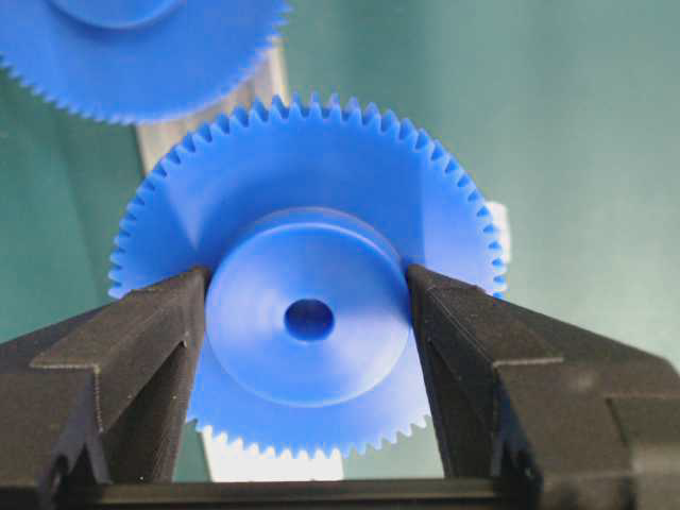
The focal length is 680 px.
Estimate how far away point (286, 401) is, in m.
0.173
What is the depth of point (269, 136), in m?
0.161
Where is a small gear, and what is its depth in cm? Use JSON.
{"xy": [310, 204], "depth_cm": 16.7}
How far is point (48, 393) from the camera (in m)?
0.092
